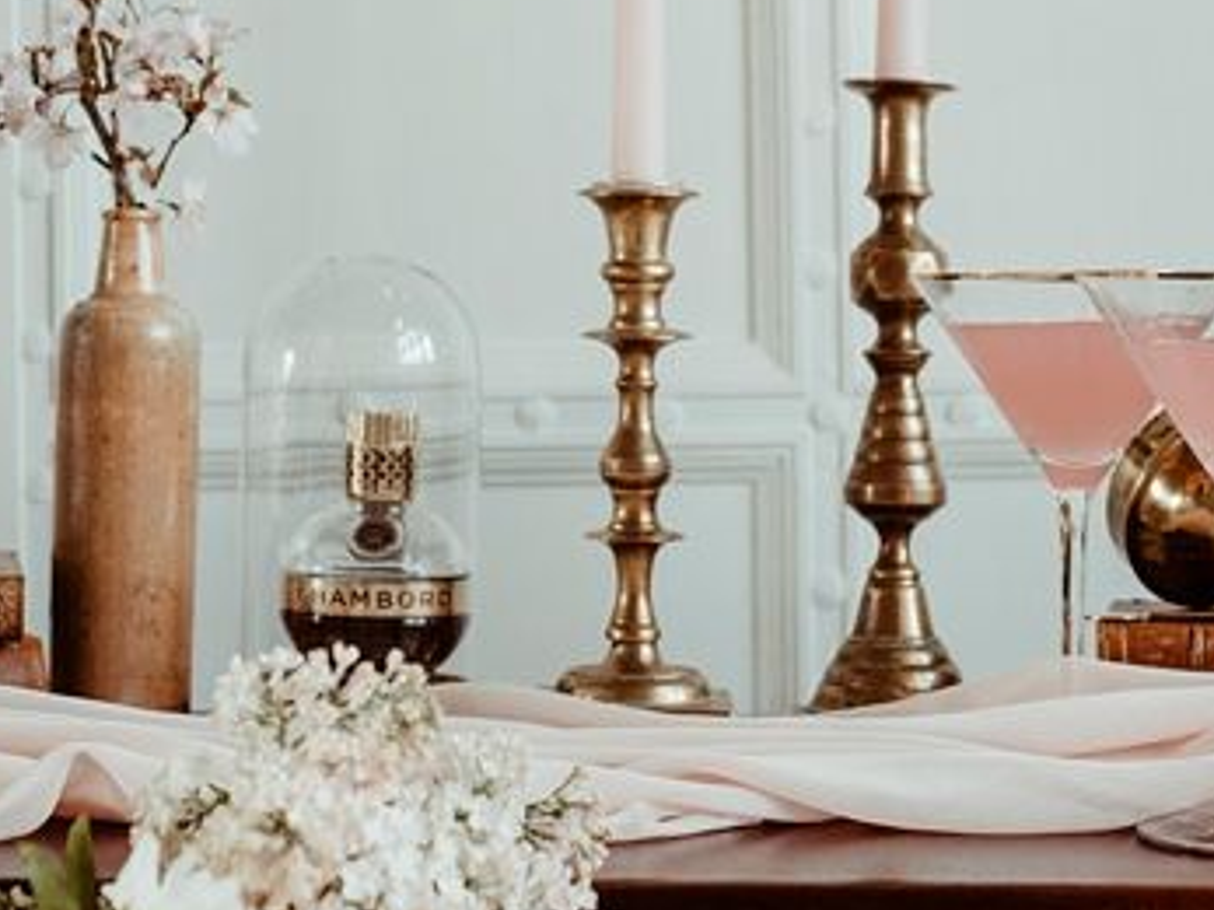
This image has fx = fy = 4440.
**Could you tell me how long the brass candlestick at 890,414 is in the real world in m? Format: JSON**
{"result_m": 0.22}

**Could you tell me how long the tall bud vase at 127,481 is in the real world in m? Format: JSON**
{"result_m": 0.17}

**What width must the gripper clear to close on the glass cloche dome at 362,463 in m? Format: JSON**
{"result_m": 0.08}

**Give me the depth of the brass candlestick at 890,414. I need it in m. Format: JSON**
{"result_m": 1.57}

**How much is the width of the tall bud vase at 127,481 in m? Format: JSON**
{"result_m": 0.05}

